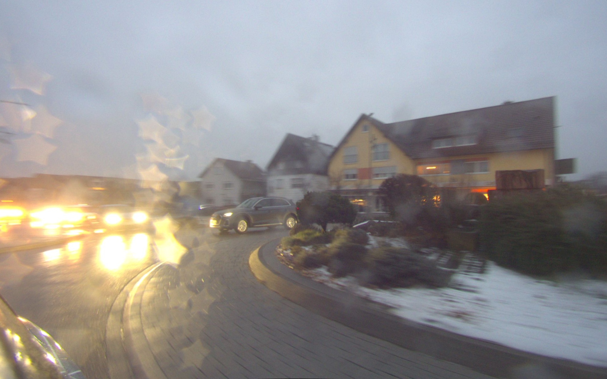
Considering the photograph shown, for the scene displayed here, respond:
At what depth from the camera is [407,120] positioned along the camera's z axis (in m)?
41.6

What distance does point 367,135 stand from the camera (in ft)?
128

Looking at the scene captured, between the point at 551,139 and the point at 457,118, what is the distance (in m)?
10.8

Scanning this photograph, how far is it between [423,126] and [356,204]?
3478 centimetres

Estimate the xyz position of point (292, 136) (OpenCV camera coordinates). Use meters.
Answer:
(-0.97, -7.96, 49.45)

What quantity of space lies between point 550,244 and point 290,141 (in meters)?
44.8

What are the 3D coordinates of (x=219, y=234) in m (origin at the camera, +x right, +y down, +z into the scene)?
(-3.58, 2.03, 14.19)

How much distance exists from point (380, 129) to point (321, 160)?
1399 cm

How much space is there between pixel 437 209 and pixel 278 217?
9.54 meters

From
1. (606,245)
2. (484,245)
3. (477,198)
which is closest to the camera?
(606,245)

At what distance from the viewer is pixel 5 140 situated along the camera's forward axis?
69.8 feet

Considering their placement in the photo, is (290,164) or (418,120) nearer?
(418,120)

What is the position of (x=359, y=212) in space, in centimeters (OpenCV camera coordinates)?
(162, 63, 845)

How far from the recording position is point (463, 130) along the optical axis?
32.7 metres

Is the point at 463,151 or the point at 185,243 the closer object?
the point at 185,243

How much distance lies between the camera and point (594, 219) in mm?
4706

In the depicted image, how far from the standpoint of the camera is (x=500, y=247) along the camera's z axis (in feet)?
17.5

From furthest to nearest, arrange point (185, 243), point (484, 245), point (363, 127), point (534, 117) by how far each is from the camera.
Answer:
point (363, 127) → point (534, 117) → point (185, 243) → point (484, 245)

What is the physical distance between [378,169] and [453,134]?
891 cm

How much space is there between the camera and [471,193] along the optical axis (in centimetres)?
665

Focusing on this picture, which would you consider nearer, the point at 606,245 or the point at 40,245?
the point at 606,245

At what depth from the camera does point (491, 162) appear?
99.6ft

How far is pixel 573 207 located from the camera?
16.9ft
